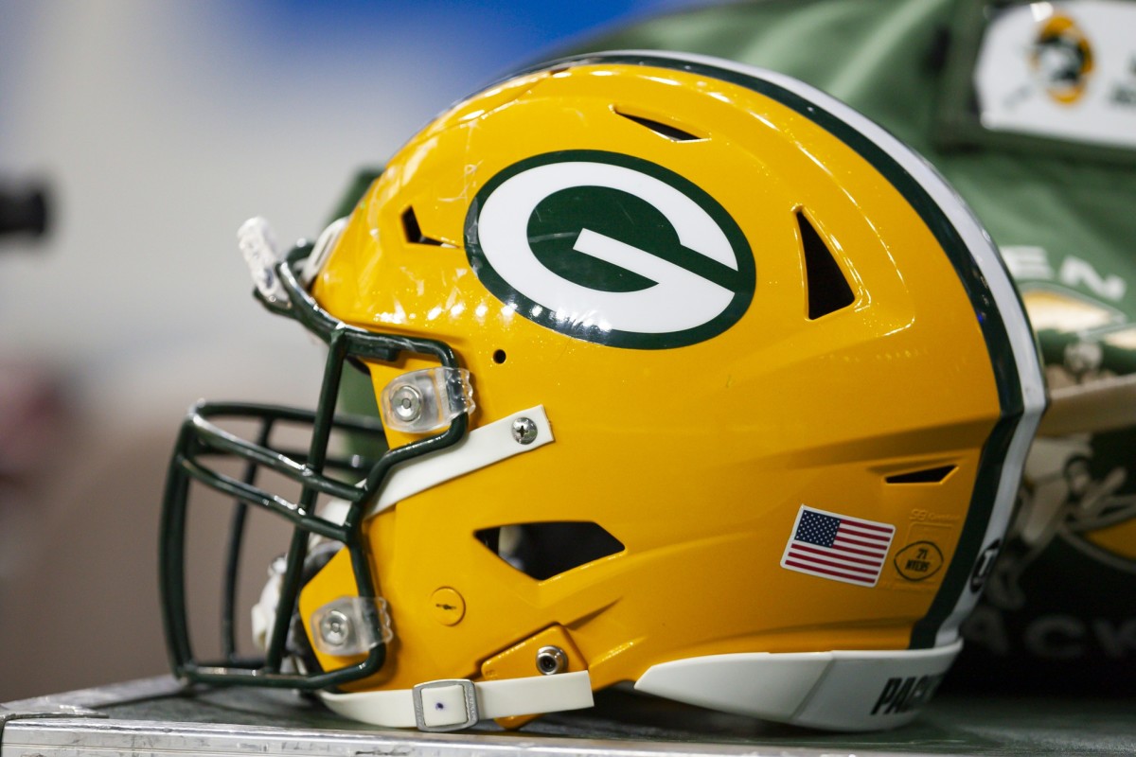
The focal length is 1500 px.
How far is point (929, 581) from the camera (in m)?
0.56
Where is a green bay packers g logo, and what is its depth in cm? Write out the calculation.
Location: (609, 250)
Edge pixels: (468, 214), (752, 289)
Apparent size = sqrt((752 - 468)**2 + (289 - 214)**2) = 294 px
True size ~ 10.7 cm
Depth = focal length * true size / apparent size = 1500 * 10.7 / 294 = 54.6 cm
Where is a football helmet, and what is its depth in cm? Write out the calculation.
Location: (631, 413)
Edge pixels: (168, 522), (1027, 325)
Apparent size = sqrt((1027 - 168)**2 + (522 - 325)**2) = 881 px
True size ~ 32.3 cm
Depth = focal length * true size / apparent size = 1500 * 32.3 / 881 = 55.0 cm
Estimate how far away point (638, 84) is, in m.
0.58
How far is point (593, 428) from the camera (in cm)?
53.9
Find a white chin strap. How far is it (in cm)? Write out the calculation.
Location: (462, 700)
Edge pixels: (328, 707), (590, 692)
Apparent size = sqrt((590 - 328)**2 + (707 - 692)**2) = 262 px
True size ~ 9.6 cm
Depth = focal length * true size / apparent size = 1500 * 9.6 / 262 = 55.0 cm
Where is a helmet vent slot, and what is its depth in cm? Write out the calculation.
Location: (549, 546)
Edge pixels: (478, 540), (623, 546)
Apparent size = sqrt((623 - 478)**2 + (546 - 540)**2) = 145 px
True size ~ 5.9 cm
Depth = focal length * true size / apparent size = 1500 * 5.9 / 145 = 61.0 cm
